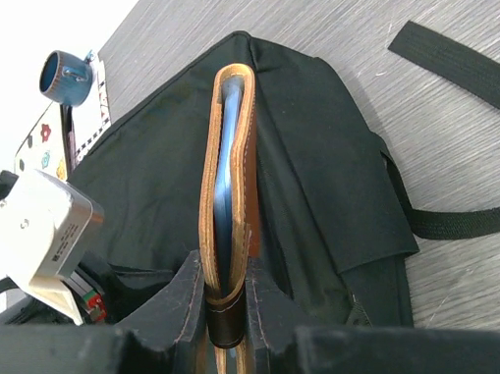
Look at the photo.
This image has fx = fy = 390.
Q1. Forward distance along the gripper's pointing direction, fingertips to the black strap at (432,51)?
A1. approx. 198 mm

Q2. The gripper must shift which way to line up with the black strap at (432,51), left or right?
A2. right

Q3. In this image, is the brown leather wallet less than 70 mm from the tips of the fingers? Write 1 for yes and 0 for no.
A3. 1

